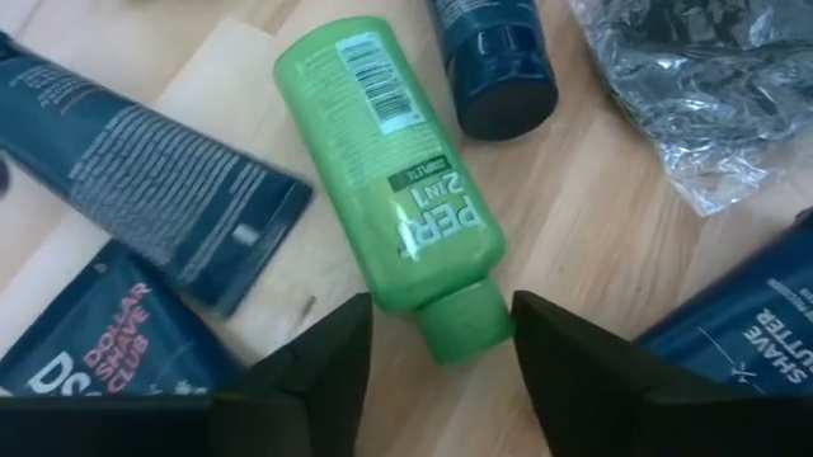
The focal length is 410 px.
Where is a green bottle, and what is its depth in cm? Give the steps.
Pixel: (422, 227)
Endpoints: (314, 31), (483, 350)
Apparent span = sqrt((483 - 314)^2 + (350 - 31)^2) = 361 px
Real span: about 9.3 cm
Distance = focal length * real span / apparent span = 410 * 9.3 / 361 = 10.6 cm
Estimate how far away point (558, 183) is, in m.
0.13
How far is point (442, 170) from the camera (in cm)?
10.2
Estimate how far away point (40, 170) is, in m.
0.11
